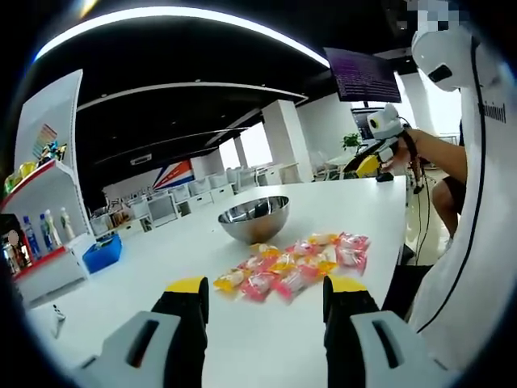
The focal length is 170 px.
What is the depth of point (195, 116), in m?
3.85
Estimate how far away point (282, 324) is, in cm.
17.8
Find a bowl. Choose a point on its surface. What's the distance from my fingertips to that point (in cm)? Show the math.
Where the fingertips would meet: at (261, 262), depth ≈ 12.4 cm
Bowl: at (254, 221), depth ≈ 36.7 cm
Ahead = object depth − fingertip depth = 36.7 − 12.4 = 24.3 cm
Right of the fingertips ≈ -2.1 cm
Down from the fingertips ≈ 0.4 cm
Distance = √(ahead² + right² + down²) = √(24.3² + (-2.1)² + 0.4²) = 24.4 cm
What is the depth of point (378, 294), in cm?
16.7
